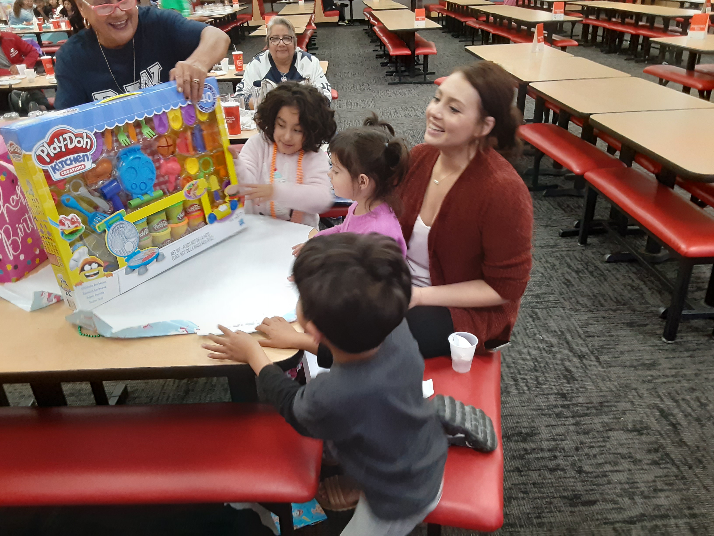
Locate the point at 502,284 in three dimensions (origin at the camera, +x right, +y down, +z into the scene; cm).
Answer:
(39, 4, 136)

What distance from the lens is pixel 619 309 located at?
241 cm

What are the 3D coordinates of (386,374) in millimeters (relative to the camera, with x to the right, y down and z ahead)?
(52, 184, 896)

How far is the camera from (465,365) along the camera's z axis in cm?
135

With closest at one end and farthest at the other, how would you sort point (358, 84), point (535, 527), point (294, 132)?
point (535, 527) → point (294, 132) → point (358, 84)

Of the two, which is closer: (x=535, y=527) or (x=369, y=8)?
(x=535, y=527)

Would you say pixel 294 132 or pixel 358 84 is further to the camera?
pixel 358 84

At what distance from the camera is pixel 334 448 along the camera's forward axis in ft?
3.30

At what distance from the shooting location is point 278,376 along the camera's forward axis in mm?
1016

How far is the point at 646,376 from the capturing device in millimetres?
2018

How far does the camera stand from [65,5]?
240cm

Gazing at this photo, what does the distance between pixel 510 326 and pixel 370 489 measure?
663mm

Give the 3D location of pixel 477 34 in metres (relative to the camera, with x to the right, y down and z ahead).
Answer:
(2.37, -4.61, 10.17)

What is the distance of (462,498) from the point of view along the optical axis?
102cm

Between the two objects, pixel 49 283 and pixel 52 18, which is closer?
pixel 49 283

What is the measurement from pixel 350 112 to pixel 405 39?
2123mm

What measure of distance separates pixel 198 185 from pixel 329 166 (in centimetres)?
62

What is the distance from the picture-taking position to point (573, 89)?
3.12 m

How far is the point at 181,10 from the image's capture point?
6918 millimetres

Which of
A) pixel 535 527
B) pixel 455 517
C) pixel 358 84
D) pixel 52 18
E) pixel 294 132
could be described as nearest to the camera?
pixel 455 517

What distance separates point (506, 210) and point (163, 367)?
2.89 ft

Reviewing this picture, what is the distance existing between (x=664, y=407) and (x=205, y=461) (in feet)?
5.39

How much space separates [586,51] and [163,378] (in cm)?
880
